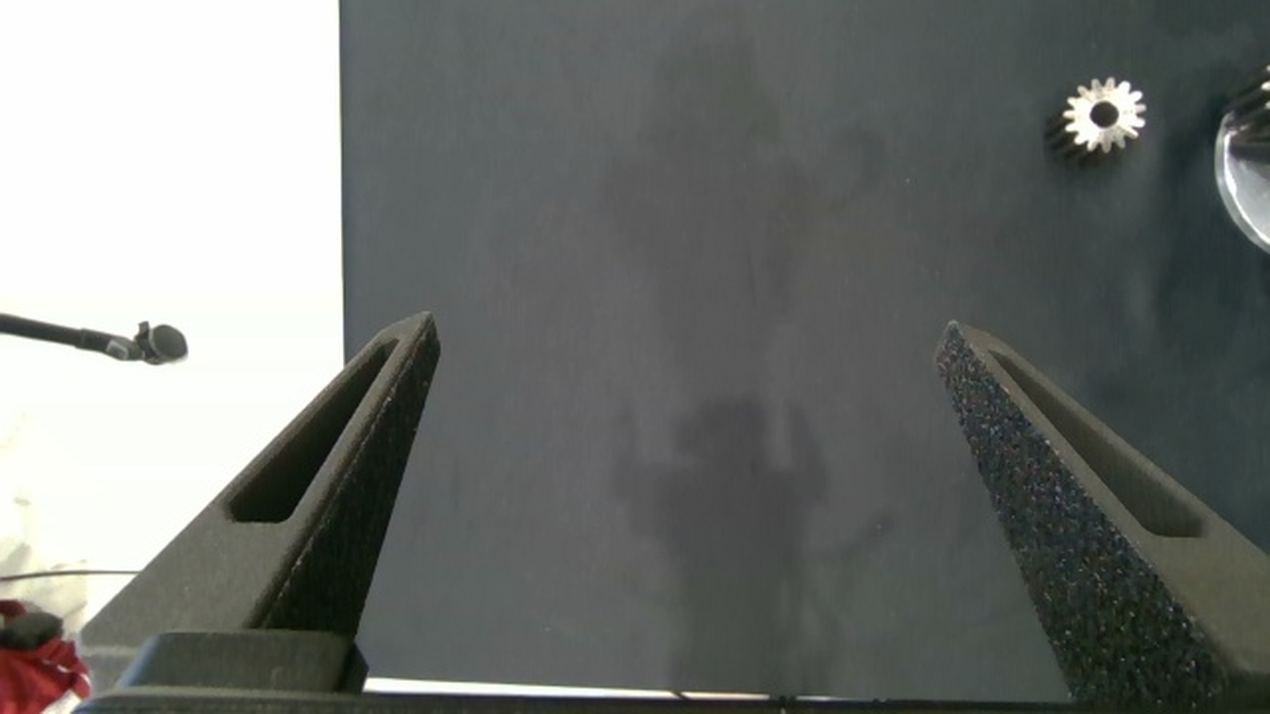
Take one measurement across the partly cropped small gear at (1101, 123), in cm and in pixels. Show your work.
Physical size ~ 4.0 cm
Opposite edges: (1070, 97), (1125, 143)
Size in pixels = sqrt((1125 - 1070)**2 + (143 - 97)**2) = 72 px
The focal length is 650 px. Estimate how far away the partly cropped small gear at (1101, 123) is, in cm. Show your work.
Distance = focal length * physical size / size in pixels = 650 * 4.0 / 72 = 36.1 cm
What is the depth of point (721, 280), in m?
0.417
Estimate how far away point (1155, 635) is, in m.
0.071
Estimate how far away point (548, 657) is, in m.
0.424
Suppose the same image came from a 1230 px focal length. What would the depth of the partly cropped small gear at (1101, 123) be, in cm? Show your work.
Distance = focal length * physical size / size in pixels = 1230 * 4.0 / 72 = 68.3 cm
